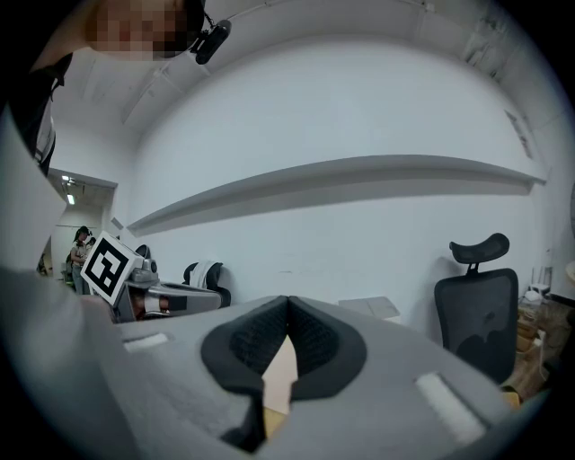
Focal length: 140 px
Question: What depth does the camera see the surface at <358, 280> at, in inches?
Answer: 25.2 inches

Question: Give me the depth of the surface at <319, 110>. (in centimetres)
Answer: 56.9 centimetres

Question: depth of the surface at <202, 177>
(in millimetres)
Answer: 740 millimetres

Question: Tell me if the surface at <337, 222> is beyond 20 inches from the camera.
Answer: Yes

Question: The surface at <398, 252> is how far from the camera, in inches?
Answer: 23.3 inches

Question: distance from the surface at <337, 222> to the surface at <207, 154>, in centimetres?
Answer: 91.3 centimetres

